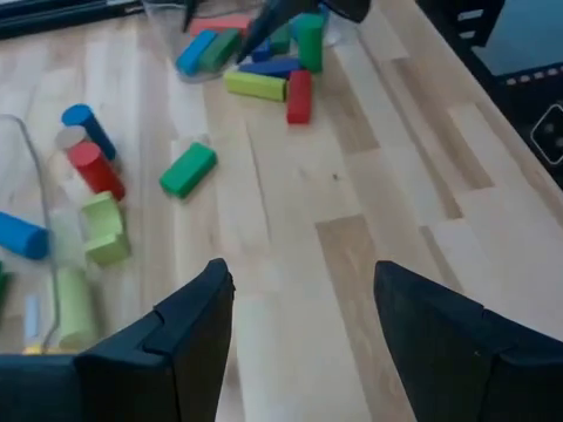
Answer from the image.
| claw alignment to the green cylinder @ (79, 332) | 15.6 cm left, 12.9 cm down |
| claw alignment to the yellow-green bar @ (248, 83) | 3.6 cm left, 4.8 cm up |
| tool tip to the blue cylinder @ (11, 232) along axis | 21.8 cm |
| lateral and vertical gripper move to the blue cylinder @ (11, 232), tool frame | 24.5 cm left, 7.7 cm down |
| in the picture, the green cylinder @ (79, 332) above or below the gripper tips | below |
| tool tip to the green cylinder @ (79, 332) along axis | 14.5 cm |
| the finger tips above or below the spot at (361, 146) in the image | below |
